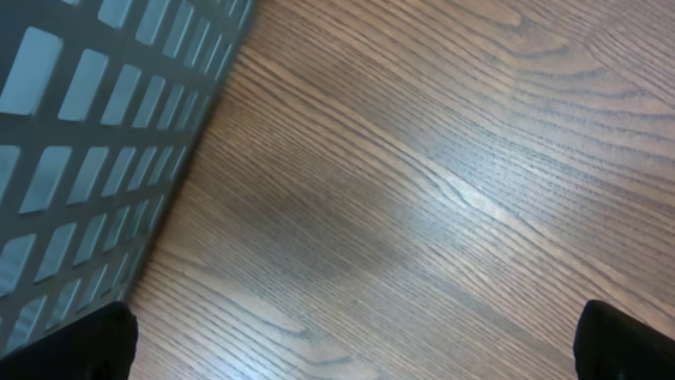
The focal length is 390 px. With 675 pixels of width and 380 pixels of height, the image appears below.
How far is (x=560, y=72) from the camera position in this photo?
10.92 inches

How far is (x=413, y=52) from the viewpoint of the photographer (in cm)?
28.6

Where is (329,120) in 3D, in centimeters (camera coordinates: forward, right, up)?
(29.5, -0.6, 5.2)

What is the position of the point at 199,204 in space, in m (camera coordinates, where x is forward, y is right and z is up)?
(0.308, -0.109, -0.011)

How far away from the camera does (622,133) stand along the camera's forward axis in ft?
0.906

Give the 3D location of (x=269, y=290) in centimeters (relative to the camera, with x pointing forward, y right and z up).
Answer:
(30.8, -5.4, -7.9)

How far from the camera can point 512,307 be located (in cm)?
29.2

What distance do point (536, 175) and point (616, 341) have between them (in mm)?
226

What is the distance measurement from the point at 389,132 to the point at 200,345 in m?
0.227

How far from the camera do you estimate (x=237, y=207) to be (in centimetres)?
30.5

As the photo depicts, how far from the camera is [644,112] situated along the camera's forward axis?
0.274m

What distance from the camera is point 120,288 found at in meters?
0.268

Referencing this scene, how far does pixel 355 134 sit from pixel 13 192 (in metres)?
0.209

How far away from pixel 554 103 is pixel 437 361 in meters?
0.213

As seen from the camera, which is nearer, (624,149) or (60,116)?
(60,116)

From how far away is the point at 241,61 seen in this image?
11.71 inches

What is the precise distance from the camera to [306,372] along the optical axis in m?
0.310

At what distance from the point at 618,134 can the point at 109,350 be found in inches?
12.85

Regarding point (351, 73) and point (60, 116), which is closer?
point (60, 116)

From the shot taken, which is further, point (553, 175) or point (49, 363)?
point (553, 175)

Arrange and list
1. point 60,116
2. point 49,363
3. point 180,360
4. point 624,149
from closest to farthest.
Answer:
point 49,363 → point 60,116 → point 624,149 → point 180,360

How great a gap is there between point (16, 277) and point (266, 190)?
173 millimetres

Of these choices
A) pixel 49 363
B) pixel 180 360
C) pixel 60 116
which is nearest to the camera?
pixel 49 363
